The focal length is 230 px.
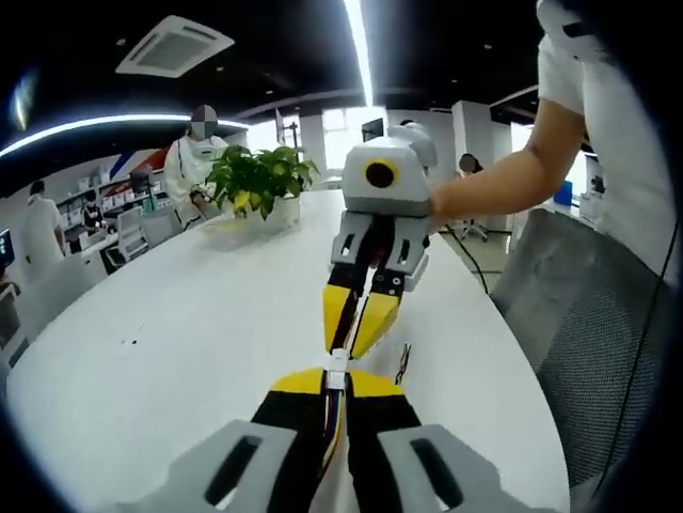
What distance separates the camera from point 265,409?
6.4 cm

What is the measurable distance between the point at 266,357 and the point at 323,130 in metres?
5.666

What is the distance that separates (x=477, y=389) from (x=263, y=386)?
0.230m

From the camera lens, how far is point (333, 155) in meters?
5.010

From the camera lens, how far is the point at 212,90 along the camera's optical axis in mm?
2851

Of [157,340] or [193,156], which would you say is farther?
[193,156]

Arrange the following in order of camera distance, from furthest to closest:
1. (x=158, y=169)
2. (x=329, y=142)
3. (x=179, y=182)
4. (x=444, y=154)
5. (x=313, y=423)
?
1. (x=329, y=142)
2. (x=444, y=154)
3. (x=158, y=169)
4. (x=179, y=182)
5. (x=313, y=423)

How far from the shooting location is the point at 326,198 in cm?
138.8

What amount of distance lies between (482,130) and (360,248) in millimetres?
5048

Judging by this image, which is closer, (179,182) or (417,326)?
(417,326)

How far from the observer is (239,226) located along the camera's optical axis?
67.3 cm

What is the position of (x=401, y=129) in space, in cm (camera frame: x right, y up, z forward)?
(5.7, 12.5, 17.6)

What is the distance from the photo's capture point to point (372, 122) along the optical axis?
2.577m

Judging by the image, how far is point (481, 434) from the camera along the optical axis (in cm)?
13.0

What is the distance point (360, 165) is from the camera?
17.0cm

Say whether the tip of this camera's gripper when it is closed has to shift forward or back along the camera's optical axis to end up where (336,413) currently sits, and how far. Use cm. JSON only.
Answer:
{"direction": "back", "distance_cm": 2.3}

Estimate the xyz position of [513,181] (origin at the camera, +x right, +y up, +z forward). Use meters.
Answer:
(0.255, 0.123, 0.240)

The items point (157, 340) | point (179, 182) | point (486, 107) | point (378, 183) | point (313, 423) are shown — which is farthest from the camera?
point (486, 107)

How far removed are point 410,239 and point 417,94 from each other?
17.076ft

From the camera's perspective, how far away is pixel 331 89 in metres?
3.693

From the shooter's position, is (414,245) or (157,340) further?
(157,340)

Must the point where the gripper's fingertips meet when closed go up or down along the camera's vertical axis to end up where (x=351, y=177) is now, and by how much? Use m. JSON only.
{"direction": "up", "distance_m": 0.124}

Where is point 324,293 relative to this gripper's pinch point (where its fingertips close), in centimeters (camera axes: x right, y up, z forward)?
(-0.8, 3.0, 4.2)

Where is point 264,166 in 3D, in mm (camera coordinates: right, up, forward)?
(-228, 299, 609)

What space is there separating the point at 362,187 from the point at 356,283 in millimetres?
81

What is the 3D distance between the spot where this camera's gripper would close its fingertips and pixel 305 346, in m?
0.157

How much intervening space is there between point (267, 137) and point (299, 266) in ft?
18.304
